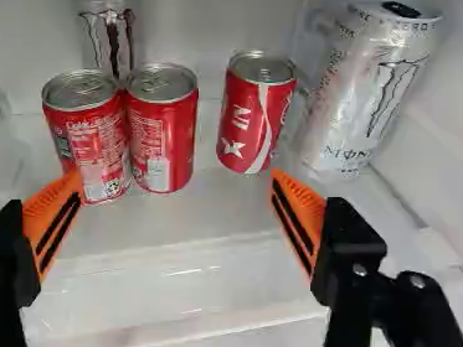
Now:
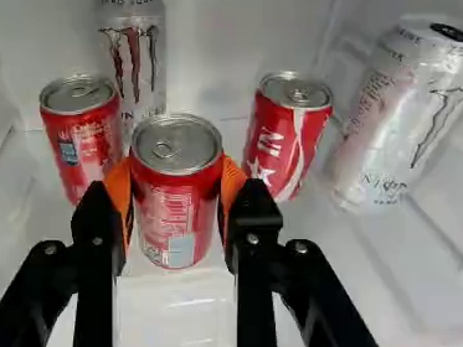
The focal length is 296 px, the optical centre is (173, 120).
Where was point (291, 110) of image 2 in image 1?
[256, 86]
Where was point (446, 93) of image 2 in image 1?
[393, 65]
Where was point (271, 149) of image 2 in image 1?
[241, 123]
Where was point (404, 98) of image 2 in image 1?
[356, 71]
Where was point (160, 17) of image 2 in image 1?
[136, 1]
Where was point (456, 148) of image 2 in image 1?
[410, 117]
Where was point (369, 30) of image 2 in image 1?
[337, 11]
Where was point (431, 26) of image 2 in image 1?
[383, 4]
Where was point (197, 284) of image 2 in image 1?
[182, 257]
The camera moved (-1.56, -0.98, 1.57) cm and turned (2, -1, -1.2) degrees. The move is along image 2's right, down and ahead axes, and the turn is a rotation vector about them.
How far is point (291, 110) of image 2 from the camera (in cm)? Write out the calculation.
Same point in image 1: (256, 86)
Lens distortion: small
Corrected for the turn = (256, 86) rotated by (-2, 1, 1.2) degrees = (262, 98)
Parallax in x = 262 - 291 = -29 px
Pixels from centre = 262 - 173 = 89 px
Depth = (focal length * move right - pixels from centre * move ahead) / parallax = (296 * (-1.56) - 89 * 1.57) / (-29) = (-461.76 - 139.73) / (-29) = -601.49 / (-29) = 20.7 cm
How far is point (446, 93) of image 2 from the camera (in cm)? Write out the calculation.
Same point in image 1: (393, 65)
Lens distortion: small
Corrected for the turn = (393, 65) rotated by (-2, 1, 1.2) degrees = (401, 80)
Parallax in x = 401 - 446 = -45 px
Pixels from centre = 401 - 173 = 228 px
Depth = (focal length * move right - pixels from centre * move ahead) / parallax = (296 * (-1.56) - 228 * 1.57) / (-45) = (-461.76 - 357.96) / (-45) = -819.72 / (-45) = 18.2 cm
